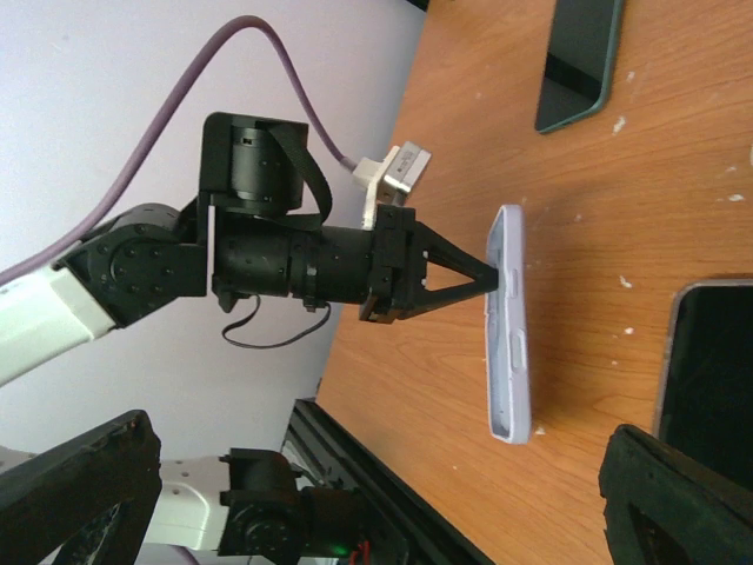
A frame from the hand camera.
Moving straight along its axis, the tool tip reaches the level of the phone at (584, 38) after 14.1 in.
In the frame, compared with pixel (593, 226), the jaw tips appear lower.
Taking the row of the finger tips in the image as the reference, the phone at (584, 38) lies above it.
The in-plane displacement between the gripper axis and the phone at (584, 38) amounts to 6.5 in to the right and 3.0 in up.
